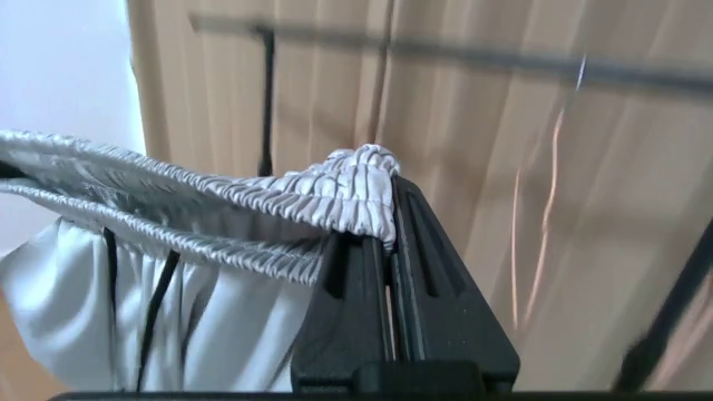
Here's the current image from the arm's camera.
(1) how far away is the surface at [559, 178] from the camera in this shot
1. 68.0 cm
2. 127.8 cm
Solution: 1
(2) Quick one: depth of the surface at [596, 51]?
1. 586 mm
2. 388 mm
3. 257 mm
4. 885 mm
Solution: 1
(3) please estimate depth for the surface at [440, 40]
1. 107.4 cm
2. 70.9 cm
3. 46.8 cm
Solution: 2
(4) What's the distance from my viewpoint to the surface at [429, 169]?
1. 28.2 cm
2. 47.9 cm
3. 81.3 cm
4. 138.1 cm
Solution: 3
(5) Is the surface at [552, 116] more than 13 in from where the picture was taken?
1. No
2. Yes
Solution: 2
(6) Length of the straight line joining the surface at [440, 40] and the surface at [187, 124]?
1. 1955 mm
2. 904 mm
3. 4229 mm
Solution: 2
